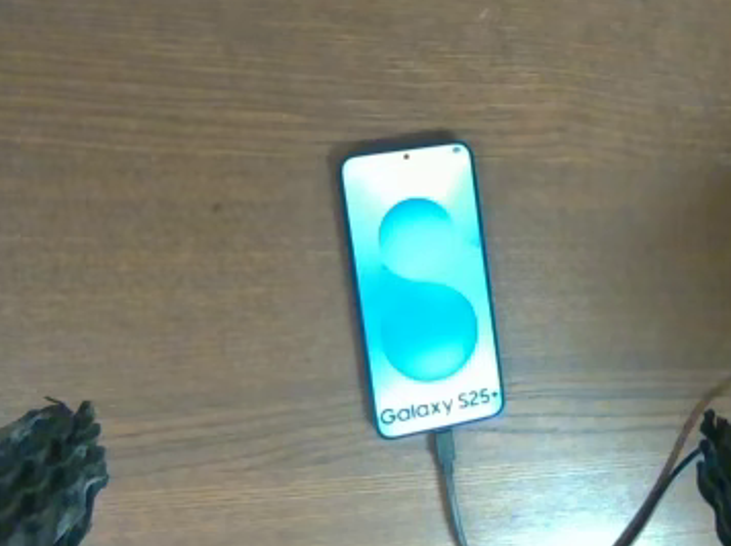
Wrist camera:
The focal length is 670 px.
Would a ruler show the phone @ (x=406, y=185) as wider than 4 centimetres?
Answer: yep
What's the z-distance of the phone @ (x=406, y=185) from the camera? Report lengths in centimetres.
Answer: 36.3 centimetres
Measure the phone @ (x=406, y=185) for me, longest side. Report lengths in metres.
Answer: 0.158 metres
